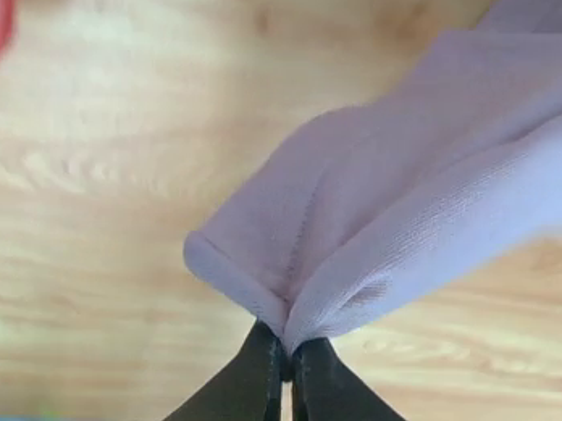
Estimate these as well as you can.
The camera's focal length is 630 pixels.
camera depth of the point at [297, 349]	11.5 centimeters.
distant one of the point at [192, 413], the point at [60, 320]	The point at [60, 320].
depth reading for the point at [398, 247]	13.9 centimeters.
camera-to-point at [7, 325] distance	35.7 centimeters.
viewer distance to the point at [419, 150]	15.9 centimeters.
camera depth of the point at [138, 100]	31.5 centimeters.
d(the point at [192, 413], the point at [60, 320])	30.0 centimeters.
